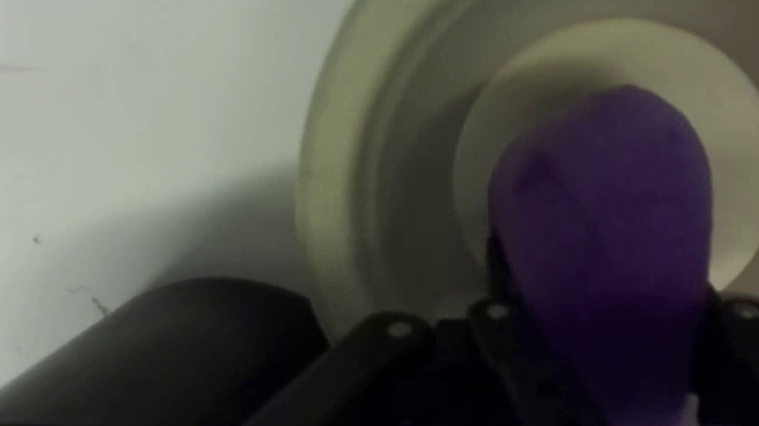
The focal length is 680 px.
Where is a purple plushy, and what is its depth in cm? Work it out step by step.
Location: (619, 197)
Edges: (554, 121), (688, 354)
Size in pixels = sqrt((688 - 554)**2 + (354 - 121)**2) = 269 px
True size ~ 5.7 cm
Depth = focal length * true size / size in pixels = 680 * 5.7 / 269 = 14.4 cm
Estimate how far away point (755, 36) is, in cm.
16.5
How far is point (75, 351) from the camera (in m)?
0.165
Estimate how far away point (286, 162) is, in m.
0.195
